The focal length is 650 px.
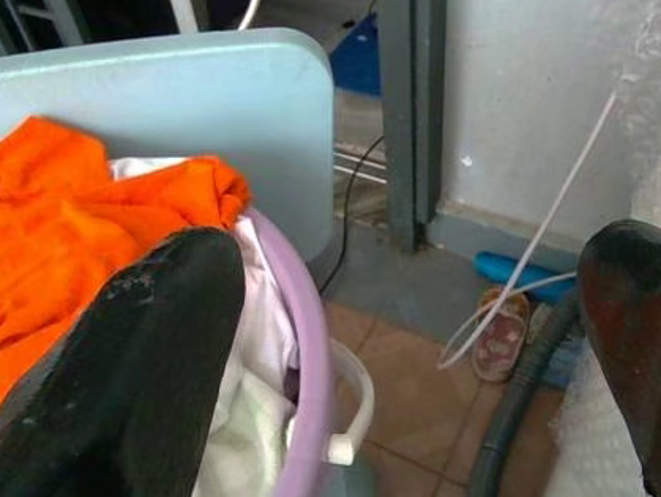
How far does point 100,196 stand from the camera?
0.335m

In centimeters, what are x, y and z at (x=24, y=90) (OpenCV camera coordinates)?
(-16.7, -8.6, 35.6)

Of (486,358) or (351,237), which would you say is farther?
(351,237)

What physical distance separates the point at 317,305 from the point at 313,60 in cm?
15.0

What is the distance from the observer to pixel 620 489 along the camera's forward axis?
0.275 metres

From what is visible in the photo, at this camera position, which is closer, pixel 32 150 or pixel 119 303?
pixel 119 303

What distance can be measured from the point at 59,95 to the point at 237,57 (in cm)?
10.0

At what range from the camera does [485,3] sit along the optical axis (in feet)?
2.485

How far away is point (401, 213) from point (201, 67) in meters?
0.666

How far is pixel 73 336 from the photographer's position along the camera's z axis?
71 millimetres

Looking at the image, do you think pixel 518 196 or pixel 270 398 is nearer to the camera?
pixel 270 398

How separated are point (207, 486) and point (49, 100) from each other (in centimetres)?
23.0

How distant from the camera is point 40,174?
13.88 inches

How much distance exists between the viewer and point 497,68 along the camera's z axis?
0.804m

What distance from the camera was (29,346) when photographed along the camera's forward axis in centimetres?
27.0

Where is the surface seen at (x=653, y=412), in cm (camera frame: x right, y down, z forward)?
(4.2, 2.1, 8.0)

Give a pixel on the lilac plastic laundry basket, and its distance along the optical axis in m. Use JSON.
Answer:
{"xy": [314, 376], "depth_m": 0.271}

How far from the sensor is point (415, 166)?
93.3 cm
